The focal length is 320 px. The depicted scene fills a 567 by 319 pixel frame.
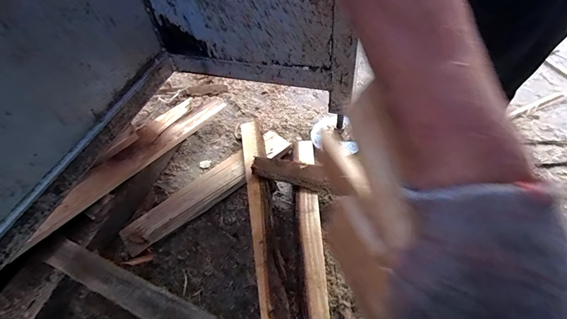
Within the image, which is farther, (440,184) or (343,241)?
(343,241)

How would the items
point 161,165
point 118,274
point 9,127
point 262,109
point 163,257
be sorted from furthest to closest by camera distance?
point 262,109 → point 161,165 → point 163,257 → point 118,274 → point 9,127

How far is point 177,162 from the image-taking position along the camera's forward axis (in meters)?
0.659

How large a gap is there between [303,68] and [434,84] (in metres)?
0.377

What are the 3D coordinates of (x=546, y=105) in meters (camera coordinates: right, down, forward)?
(0.572, -0.118, 0.696)

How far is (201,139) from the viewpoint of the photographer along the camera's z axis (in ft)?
2.296

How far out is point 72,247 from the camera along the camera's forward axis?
18.21 inches

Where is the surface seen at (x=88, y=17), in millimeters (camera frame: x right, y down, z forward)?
(-260, -189, 427)

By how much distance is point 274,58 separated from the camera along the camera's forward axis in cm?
53.4

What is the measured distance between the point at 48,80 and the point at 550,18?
0.601 metres

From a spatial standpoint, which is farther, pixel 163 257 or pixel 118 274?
pixel 163 257

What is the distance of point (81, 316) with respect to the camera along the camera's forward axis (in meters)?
0.463

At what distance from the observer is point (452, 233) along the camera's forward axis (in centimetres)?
16.9

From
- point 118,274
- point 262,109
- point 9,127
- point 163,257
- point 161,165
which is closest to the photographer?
point 9,127

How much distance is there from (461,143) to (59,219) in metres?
0.517

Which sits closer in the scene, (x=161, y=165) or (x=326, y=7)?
(x=326, y=7)

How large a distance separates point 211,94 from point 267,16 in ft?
1.188

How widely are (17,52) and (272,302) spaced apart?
1.347ft

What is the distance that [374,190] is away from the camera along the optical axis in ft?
0.996

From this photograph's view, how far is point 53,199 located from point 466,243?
466mm

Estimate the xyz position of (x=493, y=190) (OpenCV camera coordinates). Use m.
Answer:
(0.104, 0.015, 0.158)

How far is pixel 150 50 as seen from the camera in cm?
55.4

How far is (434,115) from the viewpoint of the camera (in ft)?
0.573
